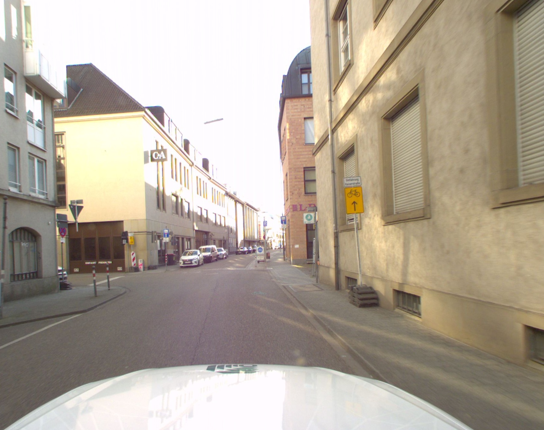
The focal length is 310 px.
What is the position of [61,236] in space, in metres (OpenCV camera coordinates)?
(-9.46, 0.90, 12.64)

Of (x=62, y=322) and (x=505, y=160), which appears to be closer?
(x=505, y=160)

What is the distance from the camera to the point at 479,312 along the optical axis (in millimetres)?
4367

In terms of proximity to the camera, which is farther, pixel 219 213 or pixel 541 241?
pixel 219 213

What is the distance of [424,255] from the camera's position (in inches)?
221

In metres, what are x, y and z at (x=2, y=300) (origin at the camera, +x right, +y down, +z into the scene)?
(-7.85, 2.42, 7.80)

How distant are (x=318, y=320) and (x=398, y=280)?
173cm

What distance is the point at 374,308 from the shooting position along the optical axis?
7.02 meters

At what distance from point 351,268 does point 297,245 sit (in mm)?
15010

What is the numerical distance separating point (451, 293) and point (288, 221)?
1987cm

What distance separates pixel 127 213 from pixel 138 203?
3.87 feet

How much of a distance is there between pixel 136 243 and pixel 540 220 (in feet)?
77.5

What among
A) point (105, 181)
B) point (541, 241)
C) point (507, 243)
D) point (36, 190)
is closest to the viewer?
point (541, 241)

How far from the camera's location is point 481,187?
4.44m

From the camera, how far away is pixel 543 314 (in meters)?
3.52

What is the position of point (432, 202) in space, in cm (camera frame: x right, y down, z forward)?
(248, -16, 540)

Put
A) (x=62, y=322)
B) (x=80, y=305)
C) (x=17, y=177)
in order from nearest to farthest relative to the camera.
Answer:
(x=62, y=322) < (x=80, y=305) < (x=17, y=177)

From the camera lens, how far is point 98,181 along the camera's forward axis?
23262 mm

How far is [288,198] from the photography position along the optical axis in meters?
25.5

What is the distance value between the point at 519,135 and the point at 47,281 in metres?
13.7

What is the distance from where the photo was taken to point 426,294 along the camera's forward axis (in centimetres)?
548

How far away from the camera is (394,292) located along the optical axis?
6.66 meters

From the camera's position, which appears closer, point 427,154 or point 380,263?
point 427,154
